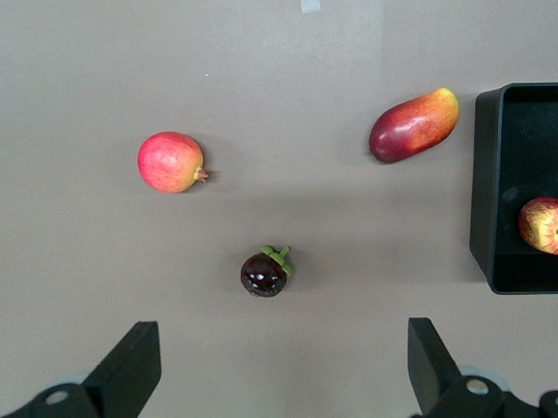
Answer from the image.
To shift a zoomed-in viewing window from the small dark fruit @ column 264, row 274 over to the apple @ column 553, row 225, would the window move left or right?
right

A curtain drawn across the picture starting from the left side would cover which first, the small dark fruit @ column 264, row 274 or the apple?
the small dark fruit

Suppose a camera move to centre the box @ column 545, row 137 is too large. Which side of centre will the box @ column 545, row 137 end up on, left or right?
left

